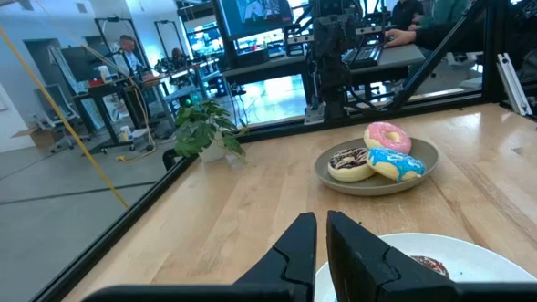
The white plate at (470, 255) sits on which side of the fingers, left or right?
Right
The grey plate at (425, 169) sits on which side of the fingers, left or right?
Right
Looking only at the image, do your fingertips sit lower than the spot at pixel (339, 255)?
No
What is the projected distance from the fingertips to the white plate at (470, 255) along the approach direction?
13.9 centimetres
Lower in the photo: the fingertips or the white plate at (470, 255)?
The white plate at (470, 255)
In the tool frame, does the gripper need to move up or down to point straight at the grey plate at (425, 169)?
Down
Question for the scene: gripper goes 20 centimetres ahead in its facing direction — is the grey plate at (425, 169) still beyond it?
Yes
